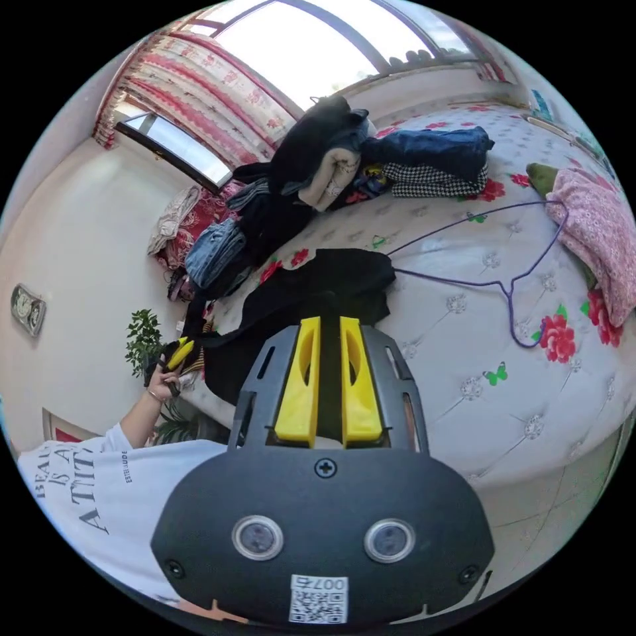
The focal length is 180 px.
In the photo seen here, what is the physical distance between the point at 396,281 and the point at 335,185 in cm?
41.7

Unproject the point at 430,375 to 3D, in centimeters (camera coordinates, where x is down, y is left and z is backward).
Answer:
(8.0, -17.1, -25.1)

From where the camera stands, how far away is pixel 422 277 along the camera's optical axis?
0.328m

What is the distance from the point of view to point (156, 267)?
1.216 m

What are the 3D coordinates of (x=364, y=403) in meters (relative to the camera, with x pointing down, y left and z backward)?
(0.031, -0.018, -0.068)

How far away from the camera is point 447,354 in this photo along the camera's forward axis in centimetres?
24.8

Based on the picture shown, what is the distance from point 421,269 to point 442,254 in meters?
0.058

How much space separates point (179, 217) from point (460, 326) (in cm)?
174.6

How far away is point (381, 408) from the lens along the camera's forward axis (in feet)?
0.215

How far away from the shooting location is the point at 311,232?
2.288 ft

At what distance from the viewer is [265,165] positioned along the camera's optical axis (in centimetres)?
58.0

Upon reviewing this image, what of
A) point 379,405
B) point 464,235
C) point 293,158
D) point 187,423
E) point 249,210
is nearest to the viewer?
point 379,405

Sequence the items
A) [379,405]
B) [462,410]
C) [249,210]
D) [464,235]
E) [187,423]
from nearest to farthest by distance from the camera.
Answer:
[379,405], [462,410], [464,235], [249,210], [187,423]

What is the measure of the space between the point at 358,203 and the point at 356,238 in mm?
210

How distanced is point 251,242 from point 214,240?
0.200 meters

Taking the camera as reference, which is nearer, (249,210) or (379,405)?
(379,405)

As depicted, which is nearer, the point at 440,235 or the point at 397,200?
the point at 440,235

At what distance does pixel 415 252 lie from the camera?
0.361 metres

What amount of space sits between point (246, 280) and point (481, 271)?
92.7 centimetres

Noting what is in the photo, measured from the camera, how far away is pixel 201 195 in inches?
47.17

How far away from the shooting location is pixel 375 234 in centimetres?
46.4

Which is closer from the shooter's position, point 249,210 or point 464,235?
point 464,235

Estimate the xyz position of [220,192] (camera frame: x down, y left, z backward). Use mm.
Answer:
(-1224, 924, -1324)
